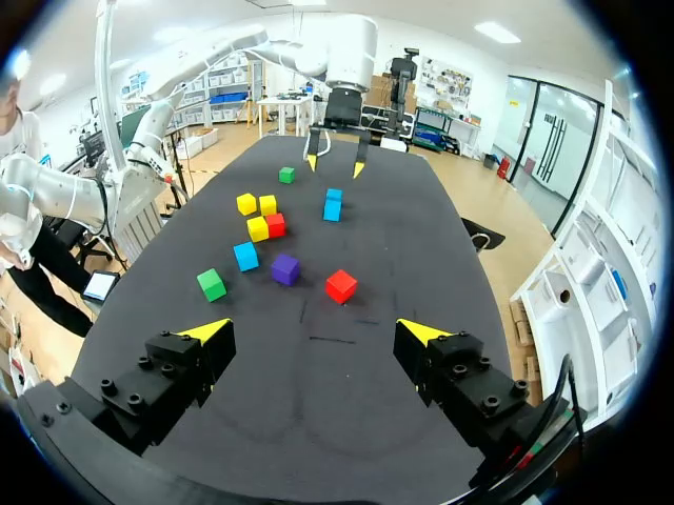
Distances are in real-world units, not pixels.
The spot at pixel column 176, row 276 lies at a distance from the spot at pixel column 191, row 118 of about 546.0 cm.
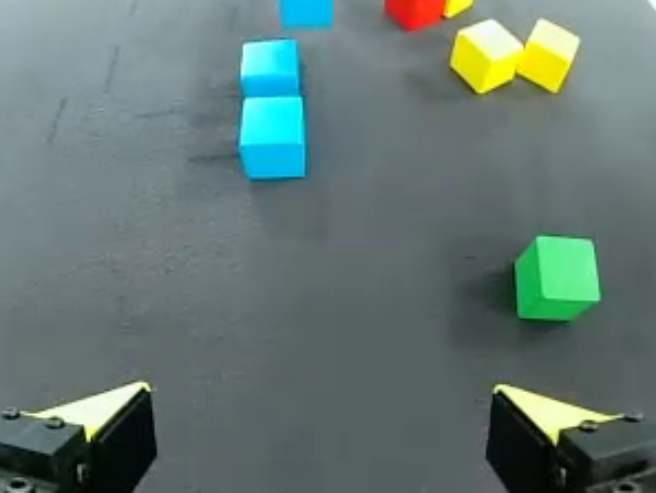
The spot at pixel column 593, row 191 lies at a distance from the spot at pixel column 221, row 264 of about 20.9 cm.
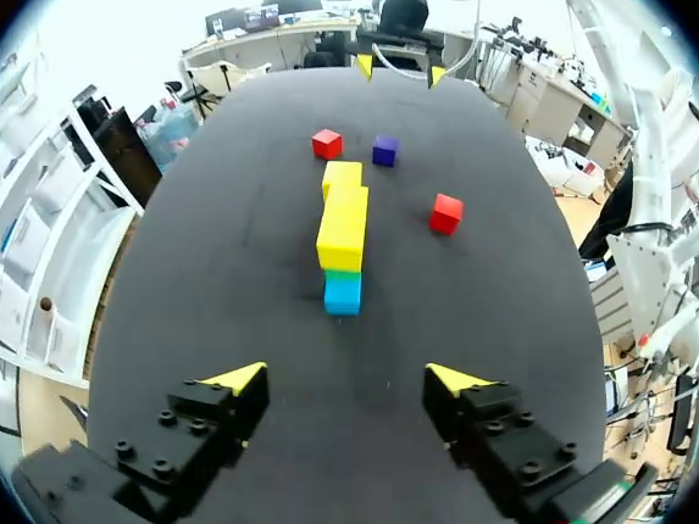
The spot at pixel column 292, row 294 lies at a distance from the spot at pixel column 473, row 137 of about 42.1 cm.
